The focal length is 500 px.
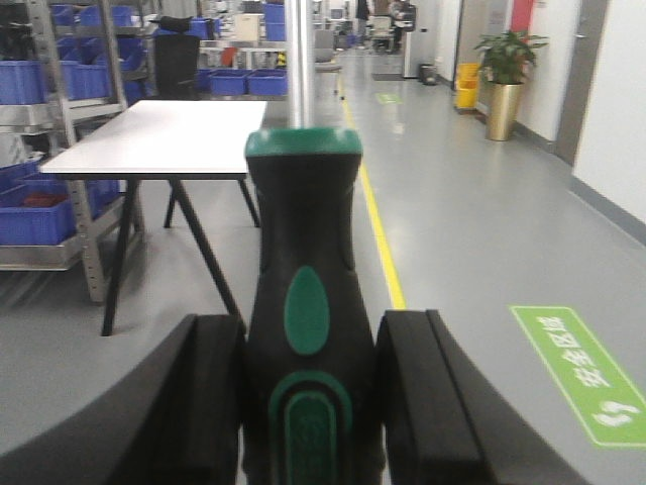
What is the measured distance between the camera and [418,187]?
3.356 m

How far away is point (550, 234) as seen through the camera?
2731 mm

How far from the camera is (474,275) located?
2322 mm

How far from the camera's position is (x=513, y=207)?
120.96 inches

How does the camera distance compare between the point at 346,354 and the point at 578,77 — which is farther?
the point at 578,77

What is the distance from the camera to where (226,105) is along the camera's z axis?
94.92 inches

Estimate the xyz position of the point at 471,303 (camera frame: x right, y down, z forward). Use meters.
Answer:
(0.674, 0.347, 2.114)

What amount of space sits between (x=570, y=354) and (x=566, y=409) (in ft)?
1.004

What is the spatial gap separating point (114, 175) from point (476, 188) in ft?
8.163

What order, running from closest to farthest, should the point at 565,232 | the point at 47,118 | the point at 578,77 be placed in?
the point at 47,118
the point at 565,232
the point at 578,77

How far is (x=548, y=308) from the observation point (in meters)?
2.095

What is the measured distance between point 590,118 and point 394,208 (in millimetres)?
1325

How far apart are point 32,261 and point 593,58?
357.2 cm

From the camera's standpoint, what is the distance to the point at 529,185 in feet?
11.259

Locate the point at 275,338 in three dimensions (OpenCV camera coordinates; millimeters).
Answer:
(-7, 22, 93)

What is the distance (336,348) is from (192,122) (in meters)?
2.159

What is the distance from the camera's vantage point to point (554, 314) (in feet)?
6.747

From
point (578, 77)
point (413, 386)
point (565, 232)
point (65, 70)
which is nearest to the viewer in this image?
point (413, 386)

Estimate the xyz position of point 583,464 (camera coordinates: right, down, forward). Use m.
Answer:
(0.753, 0.674, 1.392)

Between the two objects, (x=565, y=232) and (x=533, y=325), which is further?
(x=565, y=232)

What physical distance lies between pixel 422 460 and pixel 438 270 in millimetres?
2368

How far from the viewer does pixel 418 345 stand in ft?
0.291

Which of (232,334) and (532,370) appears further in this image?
(532,370)
